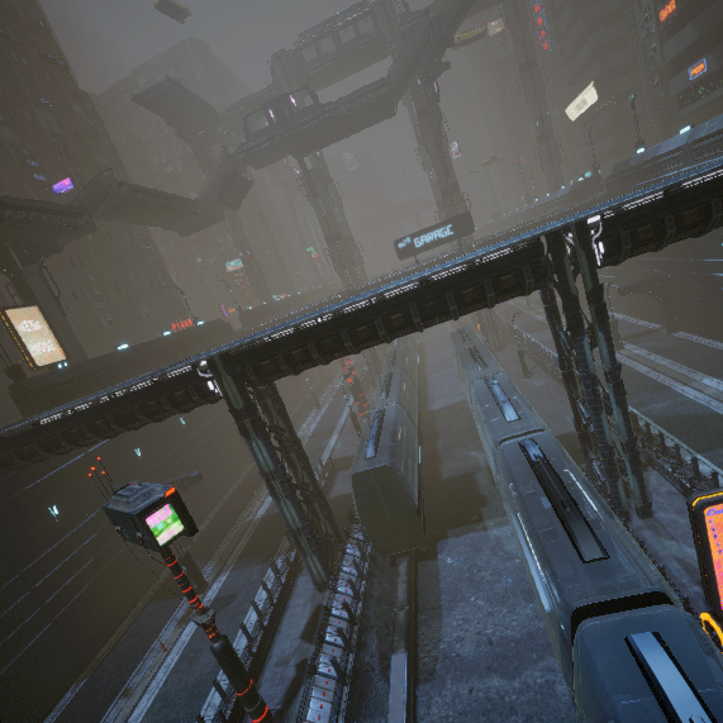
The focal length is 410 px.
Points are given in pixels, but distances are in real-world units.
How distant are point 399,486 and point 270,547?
10.6m

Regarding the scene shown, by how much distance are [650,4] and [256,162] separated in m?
43.1

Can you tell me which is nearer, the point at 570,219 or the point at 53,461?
the point at 570,219

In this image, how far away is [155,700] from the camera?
1624cm

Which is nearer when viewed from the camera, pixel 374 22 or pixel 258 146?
pixel 258 146

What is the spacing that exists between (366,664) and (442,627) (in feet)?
10.8

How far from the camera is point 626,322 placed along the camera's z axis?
126 feet

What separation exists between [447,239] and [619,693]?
36858mm

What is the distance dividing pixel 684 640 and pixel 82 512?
2662cm

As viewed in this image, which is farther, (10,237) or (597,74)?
(597,74)

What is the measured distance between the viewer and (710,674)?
25.3 ft

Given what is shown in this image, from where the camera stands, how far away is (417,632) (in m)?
15.9

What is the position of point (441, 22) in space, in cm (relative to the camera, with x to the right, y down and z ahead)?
(795, -3324, 4106)

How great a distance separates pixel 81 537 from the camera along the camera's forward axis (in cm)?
2184

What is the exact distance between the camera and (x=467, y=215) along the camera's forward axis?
38.9 meters

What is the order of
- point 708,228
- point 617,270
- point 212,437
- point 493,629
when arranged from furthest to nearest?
point 617,270 → point 212,437 → point 493,629 → point 708,228

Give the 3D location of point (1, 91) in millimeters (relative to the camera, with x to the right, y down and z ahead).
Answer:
(-34928, -26167, 41937)

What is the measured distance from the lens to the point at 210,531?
95.0 feet

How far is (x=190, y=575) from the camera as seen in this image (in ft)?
71.7

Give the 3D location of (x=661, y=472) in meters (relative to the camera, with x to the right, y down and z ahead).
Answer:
(13.44, 5.00, 17.45)

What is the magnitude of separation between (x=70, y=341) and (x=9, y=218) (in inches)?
319

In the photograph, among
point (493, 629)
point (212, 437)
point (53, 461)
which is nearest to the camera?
point (493, 629)

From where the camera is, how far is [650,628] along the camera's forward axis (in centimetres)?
765
